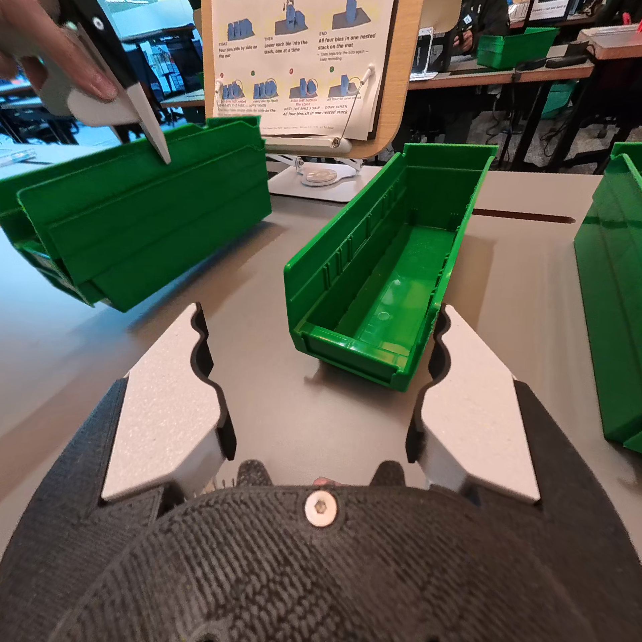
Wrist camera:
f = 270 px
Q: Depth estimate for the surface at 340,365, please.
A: Approximately 218 mm.
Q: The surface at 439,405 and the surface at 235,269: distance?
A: They're about 349 mm apart.
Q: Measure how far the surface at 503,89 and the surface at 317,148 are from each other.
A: About 1394 mm apart.
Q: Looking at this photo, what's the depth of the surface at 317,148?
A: Its depth is about 389 mm.
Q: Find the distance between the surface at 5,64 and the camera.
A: That's 199 mm.
